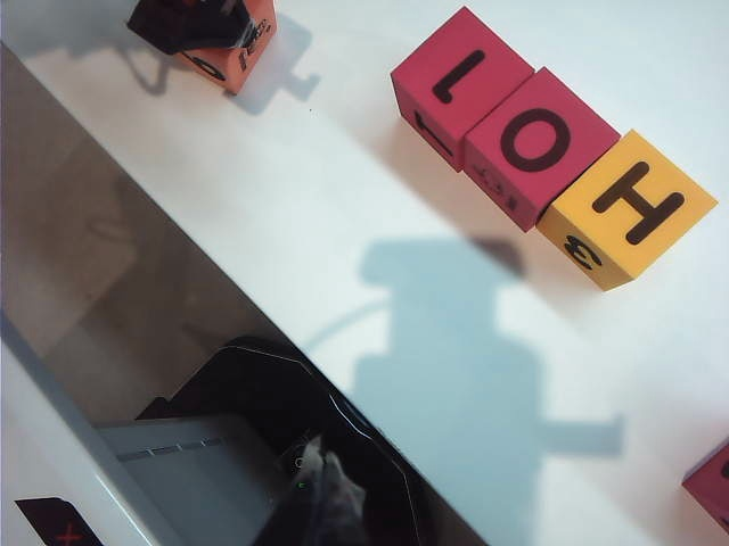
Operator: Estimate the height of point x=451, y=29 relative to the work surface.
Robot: 2.0 inches.
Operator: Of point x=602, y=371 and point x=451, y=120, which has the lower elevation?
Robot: Point x=602, y=371.
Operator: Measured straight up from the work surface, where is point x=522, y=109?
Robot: 2.1 inches.
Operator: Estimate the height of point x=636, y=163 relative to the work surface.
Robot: 2.1 inches.
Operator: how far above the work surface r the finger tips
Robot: 7.8 inches.
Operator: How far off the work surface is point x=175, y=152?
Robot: 0.0 inches.
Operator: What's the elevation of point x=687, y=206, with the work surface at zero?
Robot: 2.0 inches.
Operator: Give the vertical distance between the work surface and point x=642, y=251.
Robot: 2.0 inches.
